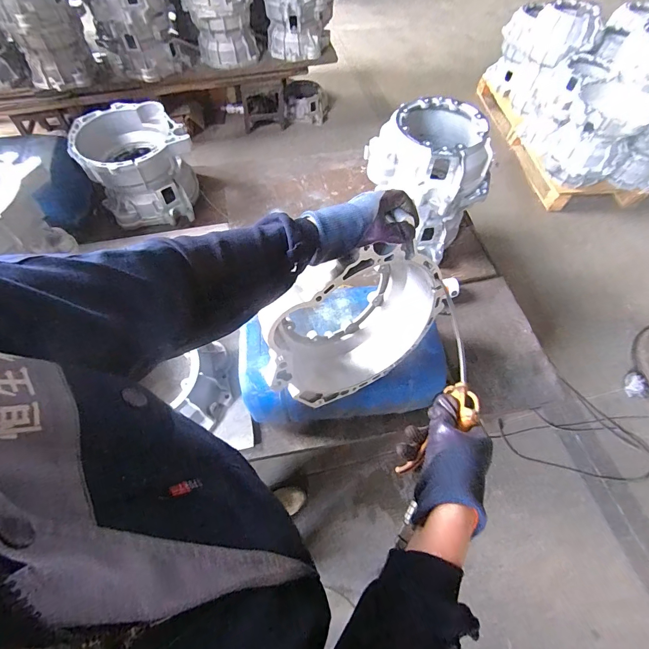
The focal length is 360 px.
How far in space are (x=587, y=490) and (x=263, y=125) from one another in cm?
258.1

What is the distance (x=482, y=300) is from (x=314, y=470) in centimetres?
84.6

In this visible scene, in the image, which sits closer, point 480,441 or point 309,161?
point 480,441

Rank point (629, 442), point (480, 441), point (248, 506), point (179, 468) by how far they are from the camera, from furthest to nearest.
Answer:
1. point (629, 442)
2. point (480, 441)
3. point (248, 506)
4. point (179, 468)

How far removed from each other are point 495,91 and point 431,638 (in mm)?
2790

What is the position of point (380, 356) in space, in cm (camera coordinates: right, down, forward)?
(11.9, 6.9, 76.1)

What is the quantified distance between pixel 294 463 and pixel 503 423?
0.813m

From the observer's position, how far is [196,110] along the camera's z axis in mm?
2302

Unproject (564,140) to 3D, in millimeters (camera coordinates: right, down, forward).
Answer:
(1151, -882, 1717)

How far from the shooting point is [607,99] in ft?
5.358

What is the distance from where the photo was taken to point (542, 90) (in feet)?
6.061

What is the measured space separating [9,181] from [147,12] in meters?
1.303

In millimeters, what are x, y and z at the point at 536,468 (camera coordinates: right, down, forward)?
(766, 522, 1292)

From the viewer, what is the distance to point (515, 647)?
3.498ft

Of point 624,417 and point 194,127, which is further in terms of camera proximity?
point 194,127

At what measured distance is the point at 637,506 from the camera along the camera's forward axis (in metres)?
1.225

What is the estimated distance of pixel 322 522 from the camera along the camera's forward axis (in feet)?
4.011

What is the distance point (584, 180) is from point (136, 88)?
2.374 m

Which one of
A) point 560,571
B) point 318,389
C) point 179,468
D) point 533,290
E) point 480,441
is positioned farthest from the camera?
point 533,290

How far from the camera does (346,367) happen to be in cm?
75.1

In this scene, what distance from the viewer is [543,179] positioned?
187.2 centimetres

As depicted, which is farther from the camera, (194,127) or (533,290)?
(194,127)

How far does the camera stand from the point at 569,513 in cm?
122.8
